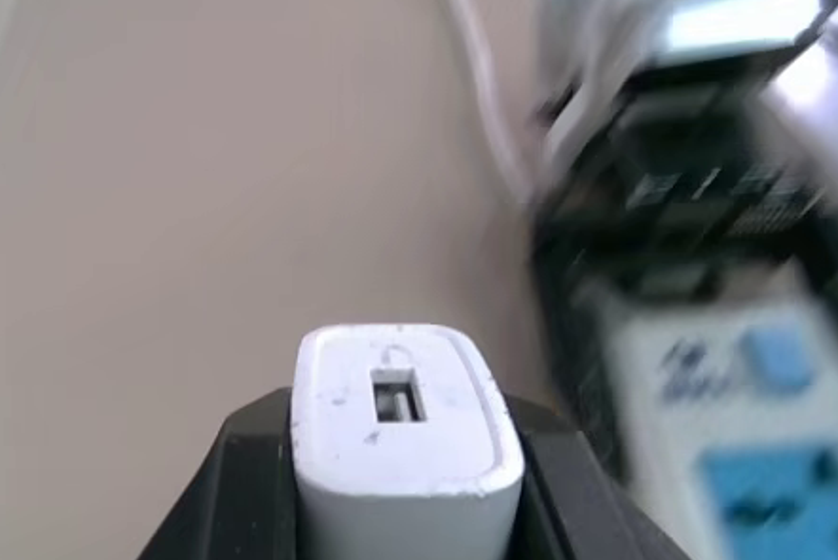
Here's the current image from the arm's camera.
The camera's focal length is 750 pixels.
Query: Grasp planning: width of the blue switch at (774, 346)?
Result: 1.6 cm
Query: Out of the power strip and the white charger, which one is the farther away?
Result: The power strip
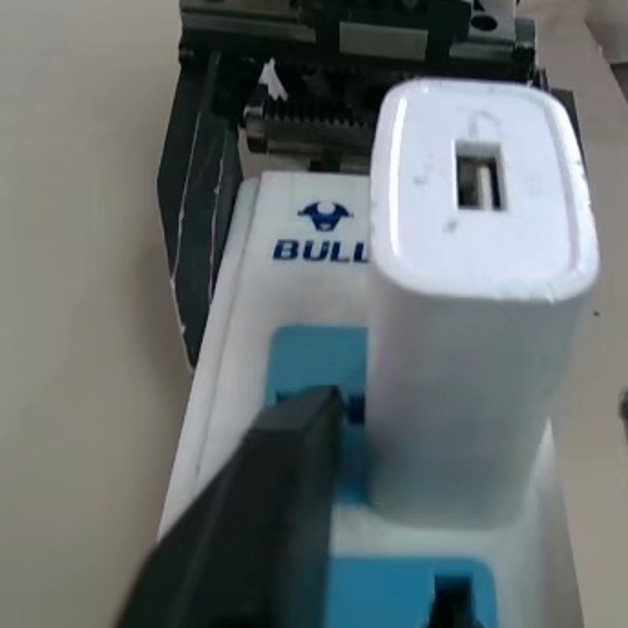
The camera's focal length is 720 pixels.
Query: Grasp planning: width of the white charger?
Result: 2.4 cm
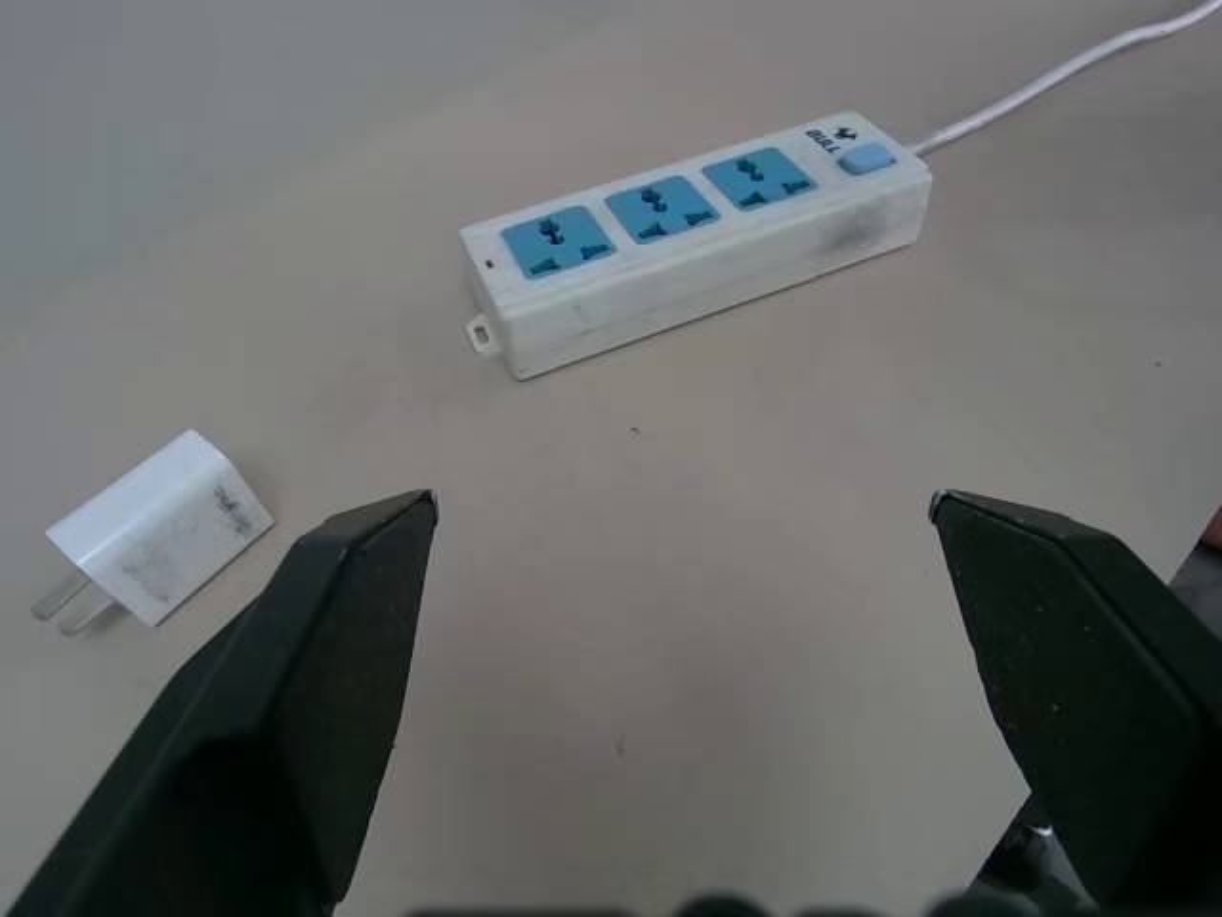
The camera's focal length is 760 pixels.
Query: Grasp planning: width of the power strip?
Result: 5.9 cm
